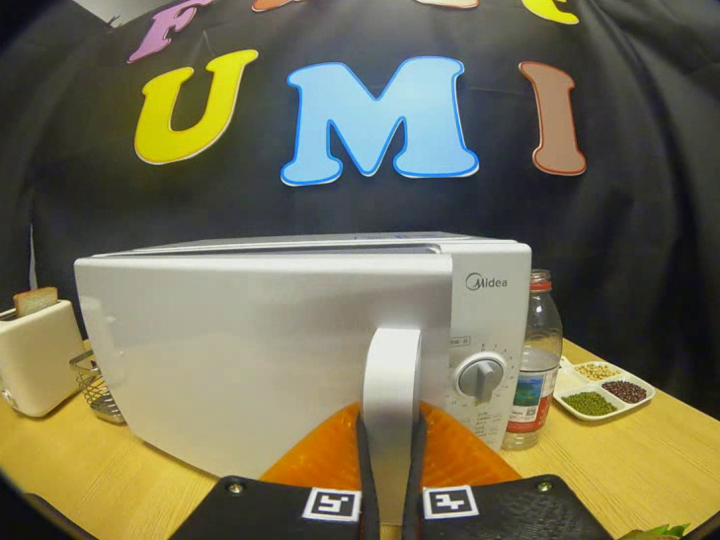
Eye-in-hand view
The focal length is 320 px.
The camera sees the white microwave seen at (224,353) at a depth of 0.165 m.
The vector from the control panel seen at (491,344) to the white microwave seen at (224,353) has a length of 0.186 m.
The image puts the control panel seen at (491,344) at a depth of 0.226 m.
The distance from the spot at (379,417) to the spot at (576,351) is 0.529 m.
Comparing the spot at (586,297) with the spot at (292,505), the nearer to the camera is the spot at (292,505).
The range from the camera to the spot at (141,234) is 0.584 m.
